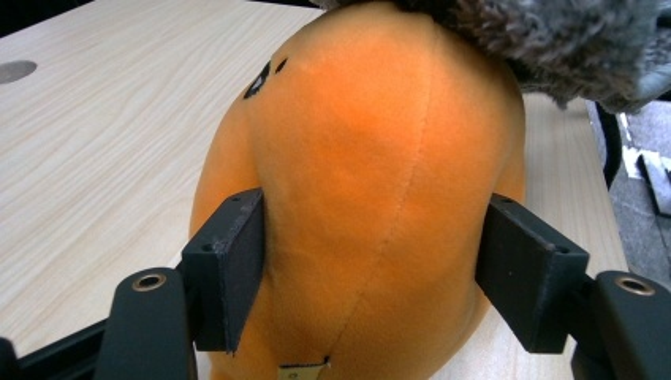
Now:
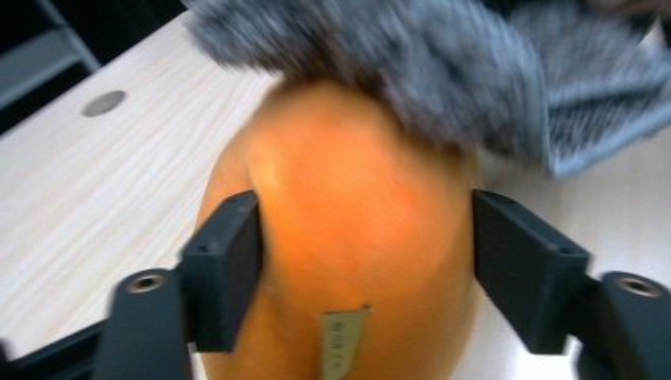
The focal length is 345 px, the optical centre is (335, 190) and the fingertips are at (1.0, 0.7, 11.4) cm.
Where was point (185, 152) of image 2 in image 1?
[112, 132]
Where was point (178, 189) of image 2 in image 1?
[99, 170]
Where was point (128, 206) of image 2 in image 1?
[33, 186]
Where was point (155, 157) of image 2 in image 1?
[73, 135]
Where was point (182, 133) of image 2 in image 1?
[109, 112]
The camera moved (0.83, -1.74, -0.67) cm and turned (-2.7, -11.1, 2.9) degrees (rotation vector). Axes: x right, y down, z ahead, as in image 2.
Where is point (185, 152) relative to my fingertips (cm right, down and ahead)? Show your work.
In image 1: (112, 132)
Lens distortion: small
Corrected for the turn = (112, 132) rotated by (2.7, 11.1, -2.9) degrees = (193, 130)
Parallax in y = 130 - 152 = -22 px
Pixels from centre = 130 - 190 = -60 px
Depth = (focal length · move down - pixels from centre · move ahead) / parallax = (345 · (-1.74) - (-60) · (-0.67)) / (-22) = (-600.3 - 40.2) / (-22) = -640.5 / (-22) = 29.1 cm
Right of the camera = (x - centre x) · depth / focal length = (185 - 335) · 29.1 / 345 = -12.7 cm
Down from the camera = (y - centre y) · depth / focal length = (152 - 190) · 29.1 / 345 = -3.2 cm
Offset = (right, down, depth) - fingertips = (-12.7, -3.2, 29.1) - (1.0, 0.7, 11.4) = (-13.7, -3.9, 17.7) cm
Between the fingers? no
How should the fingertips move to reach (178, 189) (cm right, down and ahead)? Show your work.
In image 1: (99, 170)
Lens distortion: small
Corrected for the turn = (99, 170) rotated by (2.7, 11.1, -2.9) degrees = (185, 166)
Parallax in y = 166 - 189 = -23 px
Pixels from centre = 166 - 190 = -24 px
Depth = (focal length · move down - pixels from centre · move ahead) / parallax = (345 · (-1.74) - (-24) · (-0.67)) / (-23) = (-600.3 - 16.08) / (-23) = -616.38 / (-23) = 26.8 cm
Right of the camera = (x - centre x) · depth / focal length = (178 - 335) · 26.8 / 345 = -12.2 cm
Down from the camera = (y - centre y) · depth / focal length = (189 - 190) · 26.8 / 345 = -0.1 cm
Offset = (right, down, depth) - fingertips = (-12.2, -0.1, 26.8) - (1.0, 0.7, 11.4) = (-13.2, -0.8, 15.4) cm
Between the fingers? no
